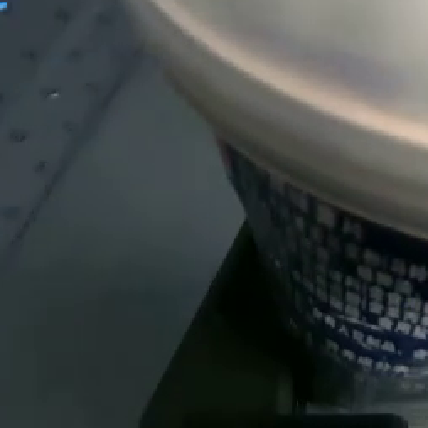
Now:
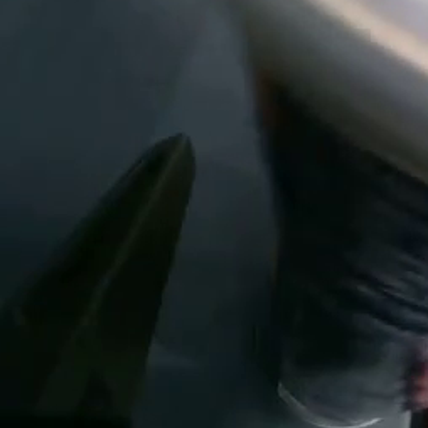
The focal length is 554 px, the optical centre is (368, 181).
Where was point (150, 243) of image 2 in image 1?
on the gripper
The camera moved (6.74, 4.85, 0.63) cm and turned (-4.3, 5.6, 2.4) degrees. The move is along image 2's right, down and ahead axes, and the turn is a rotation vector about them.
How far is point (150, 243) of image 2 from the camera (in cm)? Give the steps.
Match in image 1: it moves with the camera, so can't triangulate
Estimated depth: about 9.9 cm
